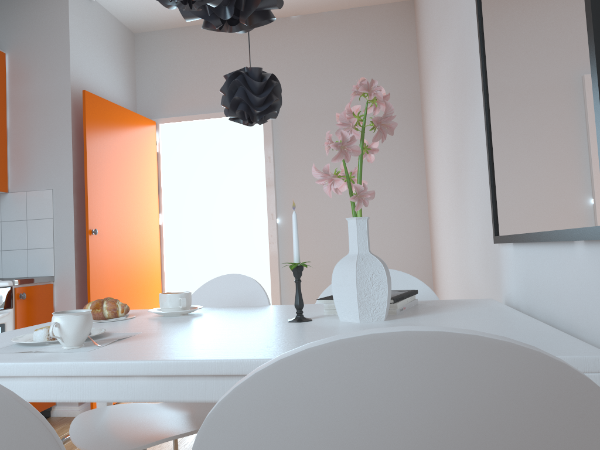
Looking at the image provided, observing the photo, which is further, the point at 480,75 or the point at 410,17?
the point at 410,17

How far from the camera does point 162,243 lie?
409 cm

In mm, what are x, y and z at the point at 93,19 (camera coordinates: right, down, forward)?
(-1342, -1406, 3647)

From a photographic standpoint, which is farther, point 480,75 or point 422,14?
point 422,14

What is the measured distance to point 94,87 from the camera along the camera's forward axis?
3608 millimetres

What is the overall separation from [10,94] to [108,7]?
98 centimetres

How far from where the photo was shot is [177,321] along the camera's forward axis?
1.35 meters

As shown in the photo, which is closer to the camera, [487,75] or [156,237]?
[487,75]

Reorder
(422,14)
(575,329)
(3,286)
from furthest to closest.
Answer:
(422,14), (3,286), (575,329)

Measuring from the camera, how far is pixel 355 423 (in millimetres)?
455

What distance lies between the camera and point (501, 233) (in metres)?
1.44

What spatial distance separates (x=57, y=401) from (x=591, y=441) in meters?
0.80

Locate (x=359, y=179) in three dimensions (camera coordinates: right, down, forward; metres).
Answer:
(0.18, -0.10, 1.23)

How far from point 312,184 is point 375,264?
2768 mm

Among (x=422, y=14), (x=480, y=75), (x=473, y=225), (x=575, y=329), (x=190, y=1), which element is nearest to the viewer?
(x=575, y=329)

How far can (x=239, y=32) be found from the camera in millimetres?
1409

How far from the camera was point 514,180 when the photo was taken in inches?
49.8

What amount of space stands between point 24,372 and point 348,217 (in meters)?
3.12

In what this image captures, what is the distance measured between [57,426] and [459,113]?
2752mm

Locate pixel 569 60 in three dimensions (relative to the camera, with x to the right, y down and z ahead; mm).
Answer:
(476, -265, 868)

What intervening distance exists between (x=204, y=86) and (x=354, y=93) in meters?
3.10

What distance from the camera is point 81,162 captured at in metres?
3.39

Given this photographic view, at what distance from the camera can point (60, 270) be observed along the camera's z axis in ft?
10.7
